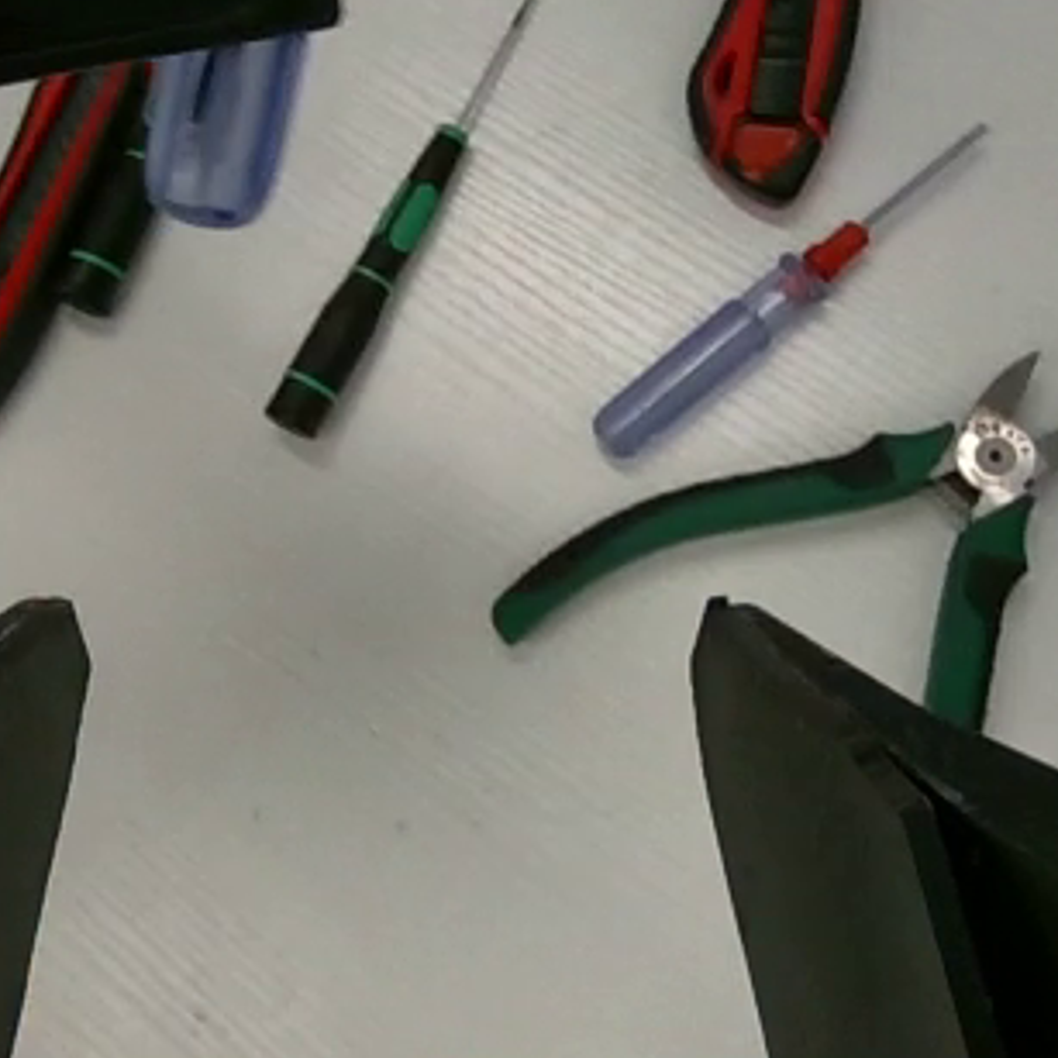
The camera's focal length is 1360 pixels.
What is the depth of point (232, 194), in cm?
19.7
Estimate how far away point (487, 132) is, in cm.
38.9
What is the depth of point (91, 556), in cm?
39.0
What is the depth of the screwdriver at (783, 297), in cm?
35.4
